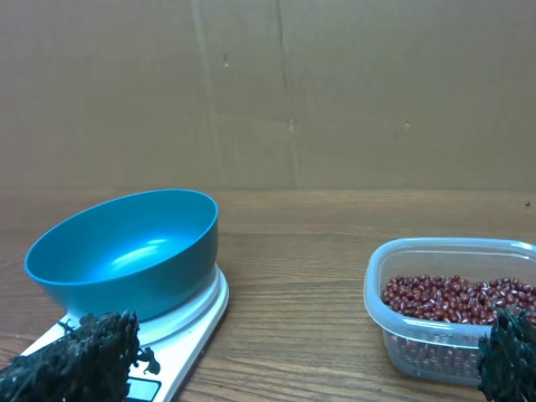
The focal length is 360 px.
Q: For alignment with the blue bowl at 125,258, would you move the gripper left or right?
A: left
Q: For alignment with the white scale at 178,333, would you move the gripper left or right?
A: left
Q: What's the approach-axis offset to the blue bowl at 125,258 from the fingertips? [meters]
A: 0.261 meters
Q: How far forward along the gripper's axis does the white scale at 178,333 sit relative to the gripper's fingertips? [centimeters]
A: 16.7 centimeters
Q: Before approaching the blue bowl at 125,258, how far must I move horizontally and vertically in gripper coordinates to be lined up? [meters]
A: 0.211 meters to the left; 0.153 meters down
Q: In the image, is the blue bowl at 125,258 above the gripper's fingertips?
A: yes
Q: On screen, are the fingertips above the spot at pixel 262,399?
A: yes
